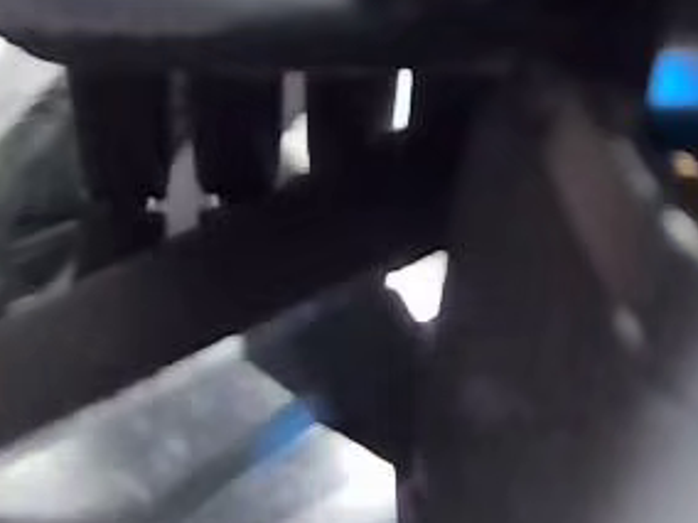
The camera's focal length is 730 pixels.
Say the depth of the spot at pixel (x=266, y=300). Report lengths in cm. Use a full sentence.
The spot at pixel (x=266, y=300) appears at a camera distance of 6.8 centimeters.
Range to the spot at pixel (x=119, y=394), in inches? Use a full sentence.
In this image, the depth of the spot at pixel (x=119, y=394) is roughly 2.6 inches.
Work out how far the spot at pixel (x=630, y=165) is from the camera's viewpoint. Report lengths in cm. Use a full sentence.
The z-distance from the camera to the spot at pixel (x=630, y=165) is 4.0 centimeters.
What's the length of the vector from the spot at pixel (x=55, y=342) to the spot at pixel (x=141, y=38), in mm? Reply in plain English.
Straight-line distance, the spot at pixel (x=55, y=342) to the spot at pixel (x=141, y=38): 33 millimeters.
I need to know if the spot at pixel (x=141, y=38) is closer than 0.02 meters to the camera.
no
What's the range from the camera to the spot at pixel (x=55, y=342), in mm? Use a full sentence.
The spot at pixel (x=55, y=342) is at a depth of 70 millimeters.
